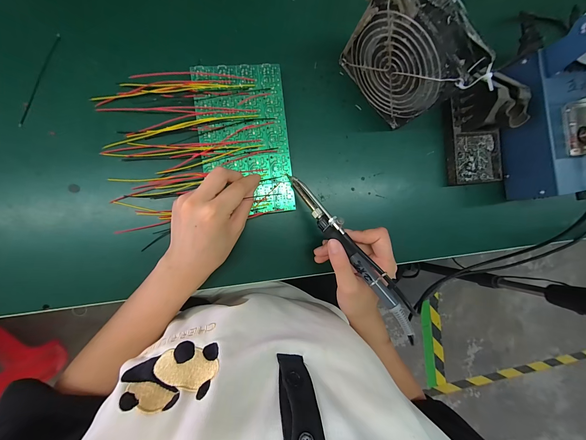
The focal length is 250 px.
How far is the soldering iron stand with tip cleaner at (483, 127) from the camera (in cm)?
32.7
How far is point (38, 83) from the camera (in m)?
0.27
